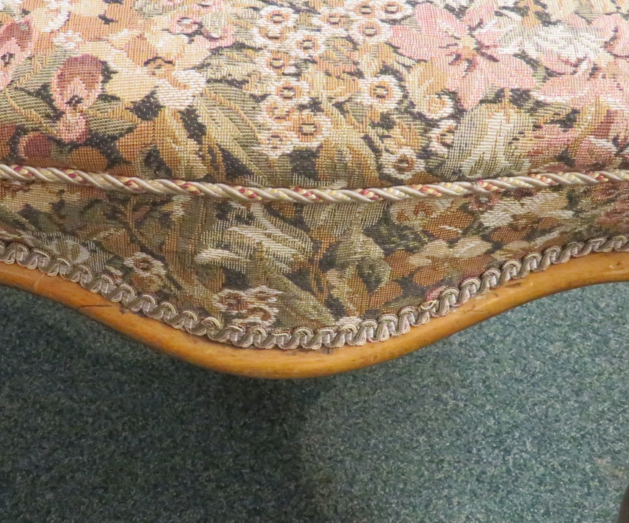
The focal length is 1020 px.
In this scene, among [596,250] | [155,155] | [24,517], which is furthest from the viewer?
[24,517]

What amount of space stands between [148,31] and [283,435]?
0.45 m

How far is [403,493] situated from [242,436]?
0.44 ft

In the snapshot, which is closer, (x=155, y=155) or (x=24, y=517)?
(x=155, y=155)

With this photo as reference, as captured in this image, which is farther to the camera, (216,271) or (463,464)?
(463,464)

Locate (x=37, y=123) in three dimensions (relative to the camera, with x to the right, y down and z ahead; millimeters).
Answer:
(-121, -60, 438)

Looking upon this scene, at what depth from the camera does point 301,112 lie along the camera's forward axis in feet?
1.44

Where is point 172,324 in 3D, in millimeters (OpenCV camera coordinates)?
(-73, 32, 520)

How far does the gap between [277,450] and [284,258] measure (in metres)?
0.37

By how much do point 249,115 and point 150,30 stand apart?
64mm

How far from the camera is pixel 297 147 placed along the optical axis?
438mm

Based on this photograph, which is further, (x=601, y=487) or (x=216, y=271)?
(x=601, y=487)

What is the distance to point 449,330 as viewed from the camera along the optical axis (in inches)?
20.9

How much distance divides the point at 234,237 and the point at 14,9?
0.48 ft

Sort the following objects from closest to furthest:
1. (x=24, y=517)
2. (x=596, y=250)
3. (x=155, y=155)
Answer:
1. (x=155, y=155)
2. (x=596, y=250)
3. (x=24, y=517)

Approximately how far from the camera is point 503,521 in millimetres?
776

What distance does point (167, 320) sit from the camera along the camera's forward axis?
0.52 m

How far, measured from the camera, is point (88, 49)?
17.6 inches

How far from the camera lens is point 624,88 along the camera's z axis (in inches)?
18.0

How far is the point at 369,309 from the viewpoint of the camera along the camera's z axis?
0.52 metres

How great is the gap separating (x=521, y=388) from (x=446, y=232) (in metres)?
0.41

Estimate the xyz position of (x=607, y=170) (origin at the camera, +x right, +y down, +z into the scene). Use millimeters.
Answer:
(133, -42, 467)

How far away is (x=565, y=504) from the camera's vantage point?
79 cm
